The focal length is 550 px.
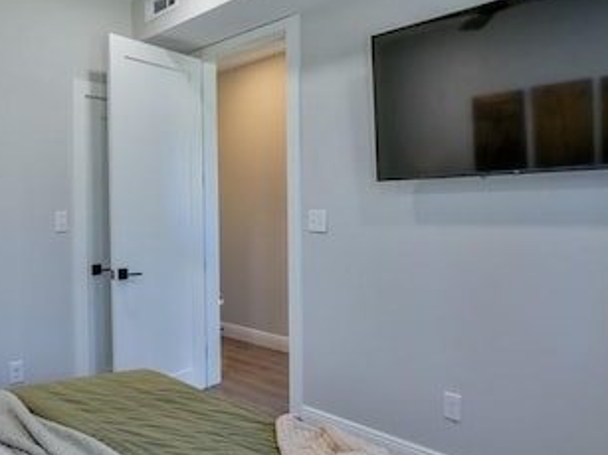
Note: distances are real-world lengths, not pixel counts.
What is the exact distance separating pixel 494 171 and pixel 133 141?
1867mm

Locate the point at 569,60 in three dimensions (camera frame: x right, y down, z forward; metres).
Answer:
(0.90, -0.60, 2.18)

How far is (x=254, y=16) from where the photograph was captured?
9.91ft

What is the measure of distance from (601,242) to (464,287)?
0.53 meters

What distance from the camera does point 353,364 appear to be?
2.90 m

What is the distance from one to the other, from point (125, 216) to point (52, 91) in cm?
82

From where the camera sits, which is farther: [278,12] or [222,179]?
[222,179]

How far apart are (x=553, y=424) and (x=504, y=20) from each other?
156cm

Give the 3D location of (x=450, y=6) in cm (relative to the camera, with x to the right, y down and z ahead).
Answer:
(60, -96, 255)

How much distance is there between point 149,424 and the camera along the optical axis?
1.59m

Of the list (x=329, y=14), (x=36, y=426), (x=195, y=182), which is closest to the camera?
(x=36, y=426)

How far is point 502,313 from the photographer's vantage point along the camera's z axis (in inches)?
96.8

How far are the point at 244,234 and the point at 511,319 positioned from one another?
3114 mm

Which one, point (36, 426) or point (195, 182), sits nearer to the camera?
point (36, 426)

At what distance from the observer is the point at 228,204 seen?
5309mm

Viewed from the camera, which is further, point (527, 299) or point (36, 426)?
point (527, 299)

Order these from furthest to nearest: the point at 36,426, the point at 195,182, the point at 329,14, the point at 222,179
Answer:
the point at 222,179 > the point at 195,182 > the point at 329,14 > the point at 36,426

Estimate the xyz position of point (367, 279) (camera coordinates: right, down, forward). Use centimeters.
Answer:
(28, 26, 283)

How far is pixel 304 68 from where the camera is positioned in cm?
300

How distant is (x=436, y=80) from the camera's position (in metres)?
2.47

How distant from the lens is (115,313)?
2.99m

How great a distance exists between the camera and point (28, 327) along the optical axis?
9.04 ft

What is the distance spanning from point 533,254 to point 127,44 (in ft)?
7.54
